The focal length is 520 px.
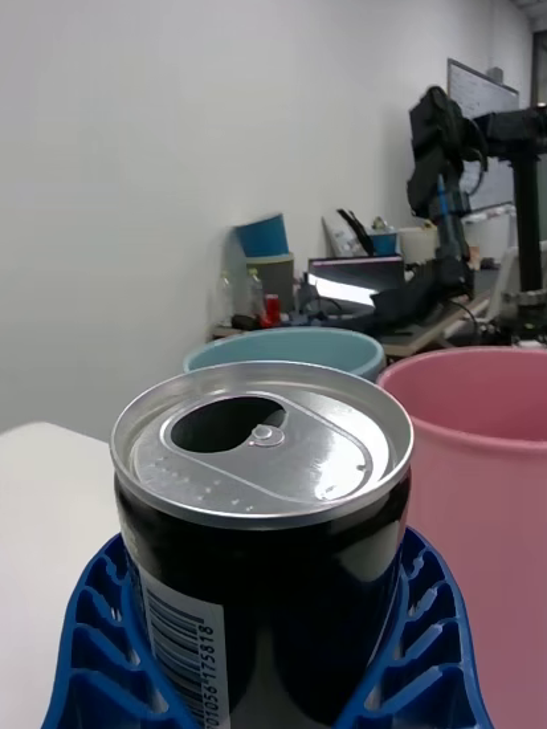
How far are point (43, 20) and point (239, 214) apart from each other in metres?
0.920

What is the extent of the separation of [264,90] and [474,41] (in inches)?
115.60

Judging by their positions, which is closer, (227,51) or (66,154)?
(66,154)

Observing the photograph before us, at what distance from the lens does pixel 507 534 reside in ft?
0.896

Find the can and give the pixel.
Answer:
(262,538)

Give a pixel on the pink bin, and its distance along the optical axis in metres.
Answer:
(506,512), 0.269 metres

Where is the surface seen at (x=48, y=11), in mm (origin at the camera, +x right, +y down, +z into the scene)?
(-601, -943, 1341)

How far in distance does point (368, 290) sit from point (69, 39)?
4.022ft

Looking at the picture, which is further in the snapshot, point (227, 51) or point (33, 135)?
point (227, 51)

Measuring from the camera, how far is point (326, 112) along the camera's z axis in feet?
8.102

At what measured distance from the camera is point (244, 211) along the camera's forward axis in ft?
6.814

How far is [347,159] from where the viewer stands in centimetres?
268.4

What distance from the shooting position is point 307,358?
503mm

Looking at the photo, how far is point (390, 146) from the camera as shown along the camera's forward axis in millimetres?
3061

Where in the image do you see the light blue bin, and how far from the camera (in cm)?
(284, 349), 50.6 cm

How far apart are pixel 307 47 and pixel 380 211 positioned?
3.408 ft

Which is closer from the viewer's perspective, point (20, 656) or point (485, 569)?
point (485, 569)

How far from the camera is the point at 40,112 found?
1.354 metres

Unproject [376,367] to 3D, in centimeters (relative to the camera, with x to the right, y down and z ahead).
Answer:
(7.7, 0.2, 39.0)

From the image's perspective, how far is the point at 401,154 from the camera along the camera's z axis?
3190 mm
